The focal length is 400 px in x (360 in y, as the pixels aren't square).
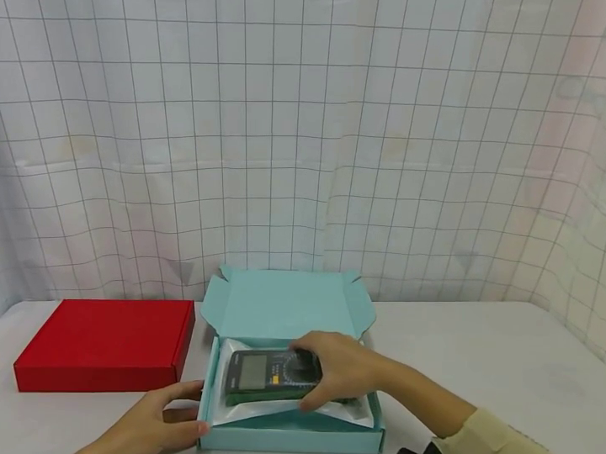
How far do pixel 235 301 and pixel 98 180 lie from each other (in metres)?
0.337

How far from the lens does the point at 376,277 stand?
34.14 inches

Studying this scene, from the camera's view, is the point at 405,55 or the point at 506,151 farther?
the point at 506,151

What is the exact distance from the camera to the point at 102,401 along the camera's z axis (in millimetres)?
527

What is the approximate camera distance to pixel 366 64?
65.7 centimetres

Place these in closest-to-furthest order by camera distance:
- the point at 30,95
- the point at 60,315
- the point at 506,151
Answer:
the point at 30,95 → the point at 60,315 → the point at 506,151

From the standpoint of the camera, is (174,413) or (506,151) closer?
(174,413)

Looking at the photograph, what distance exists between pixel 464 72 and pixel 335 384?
577 millimetres

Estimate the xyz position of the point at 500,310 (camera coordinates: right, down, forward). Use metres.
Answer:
(0.389, 0.183, 0.846)

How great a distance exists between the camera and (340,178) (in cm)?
75.1

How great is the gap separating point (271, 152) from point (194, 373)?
1.378ft

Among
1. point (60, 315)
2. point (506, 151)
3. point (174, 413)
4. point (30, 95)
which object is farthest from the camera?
point (506, 151)

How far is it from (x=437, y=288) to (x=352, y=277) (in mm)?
209

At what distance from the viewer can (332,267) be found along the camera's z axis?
0.841 meters

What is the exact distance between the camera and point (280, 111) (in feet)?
2.217

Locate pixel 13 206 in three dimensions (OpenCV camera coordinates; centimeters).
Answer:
(-48.9, -3.7, 64.1)

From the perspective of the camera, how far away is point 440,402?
1.516ft

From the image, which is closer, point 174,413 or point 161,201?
point 174,413

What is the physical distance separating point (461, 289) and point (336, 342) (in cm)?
46.6

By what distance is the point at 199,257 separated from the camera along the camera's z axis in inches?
30.27

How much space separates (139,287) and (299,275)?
12.53 inches

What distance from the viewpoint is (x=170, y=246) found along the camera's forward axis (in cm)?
74.1

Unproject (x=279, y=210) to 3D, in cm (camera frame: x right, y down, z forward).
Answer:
(-4.6, -3.5, 76.3)
